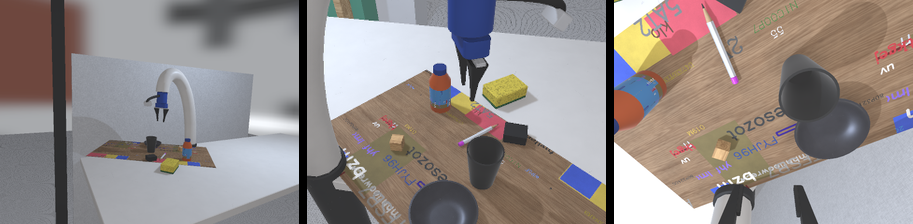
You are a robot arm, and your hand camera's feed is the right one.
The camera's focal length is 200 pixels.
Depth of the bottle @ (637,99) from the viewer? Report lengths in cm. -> ~24.5 centimetres
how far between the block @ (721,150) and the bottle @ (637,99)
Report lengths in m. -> ~0.153 metres
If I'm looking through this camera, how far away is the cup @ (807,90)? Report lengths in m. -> ~0.283 metres
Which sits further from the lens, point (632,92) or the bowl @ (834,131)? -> the bowl @ (834,131)
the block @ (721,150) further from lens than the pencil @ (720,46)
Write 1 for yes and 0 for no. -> 1
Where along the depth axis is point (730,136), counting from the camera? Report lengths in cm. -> ~36.1 centimetres
